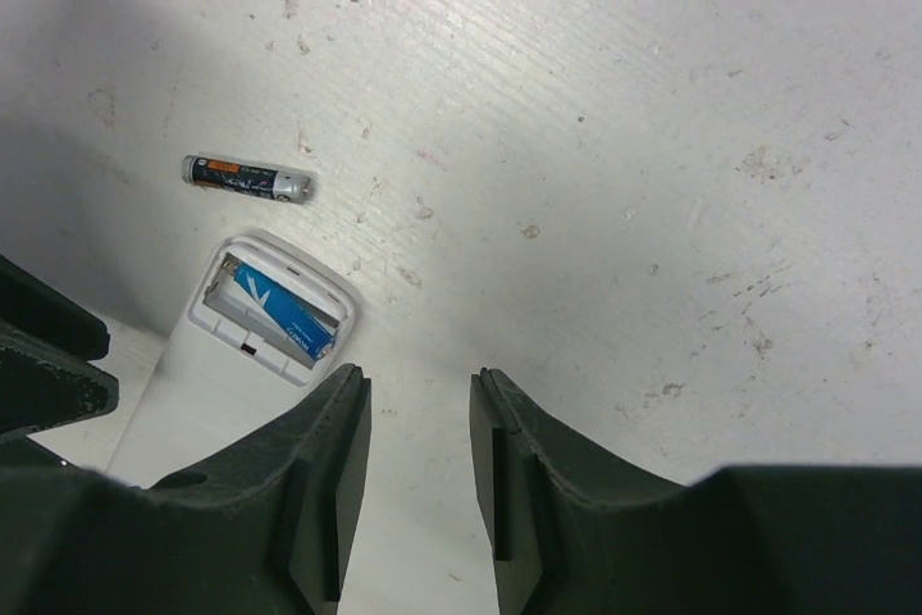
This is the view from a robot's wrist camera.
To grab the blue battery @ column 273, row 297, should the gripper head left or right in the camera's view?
Left.
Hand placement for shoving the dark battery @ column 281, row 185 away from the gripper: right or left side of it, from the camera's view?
Right.
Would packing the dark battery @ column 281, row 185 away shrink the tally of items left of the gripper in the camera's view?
Yes.
